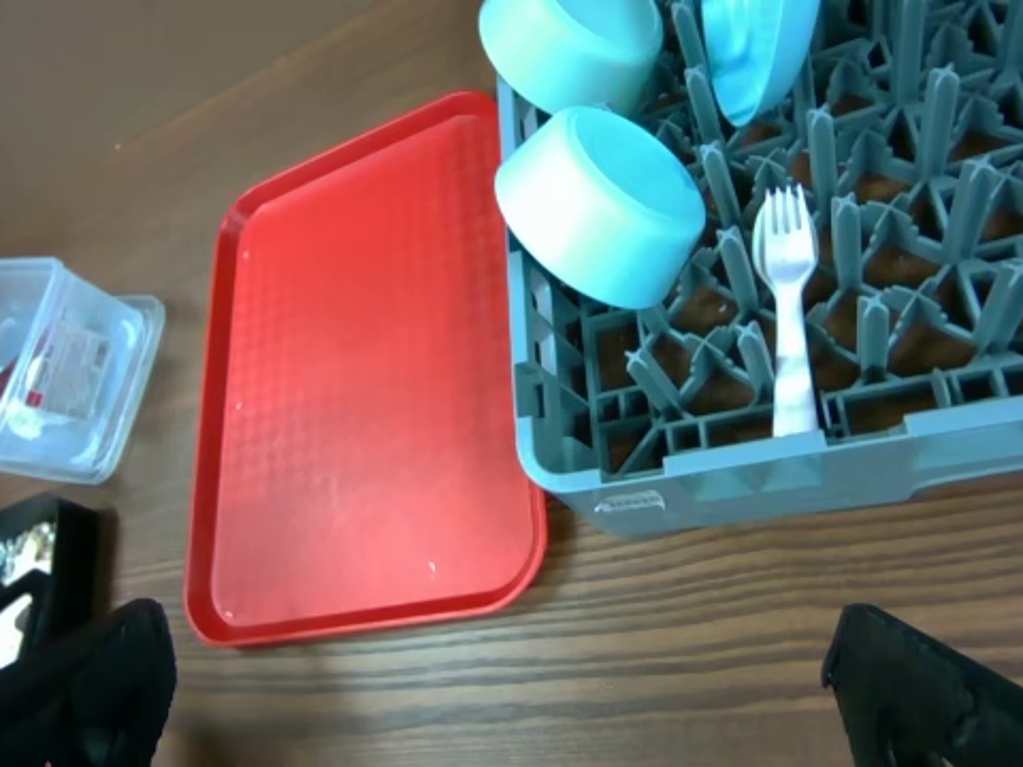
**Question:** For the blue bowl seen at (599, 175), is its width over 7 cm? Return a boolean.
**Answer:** true

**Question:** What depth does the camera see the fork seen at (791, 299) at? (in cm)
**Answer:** 35.5 cm

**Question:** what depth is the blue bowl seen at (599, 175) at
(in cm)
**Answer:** 33.0 cm

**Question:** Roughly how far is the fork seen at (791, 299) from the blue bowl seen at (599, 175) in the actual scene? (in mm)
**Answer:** 119 mm

